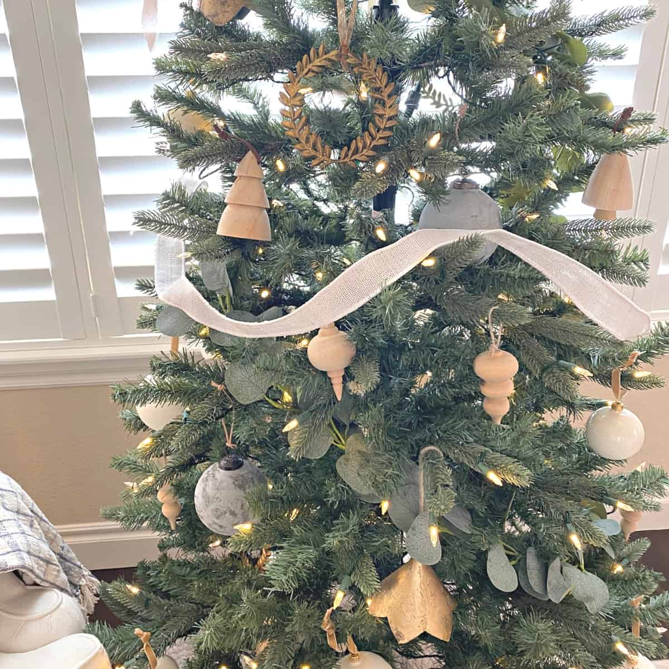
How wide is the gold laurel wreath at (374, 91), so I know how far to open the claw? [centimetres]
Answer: About 12.3 cm.
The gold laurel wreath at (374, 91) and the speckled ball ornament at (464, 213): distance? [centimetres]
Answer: Straight line: 16.5 cm.
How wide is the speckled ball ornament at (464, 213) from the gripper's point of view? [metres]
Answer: Looks like 0.089 m.
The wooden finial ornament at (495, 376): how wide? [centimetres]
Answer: 4.1 cm
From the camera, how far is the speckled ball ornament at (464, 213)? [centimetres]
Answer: The camera is 98.1 cm from the speckled ball ornament at (464, 213).
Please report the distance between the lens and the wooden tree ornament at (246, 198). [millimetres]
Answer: That's 984 mm.
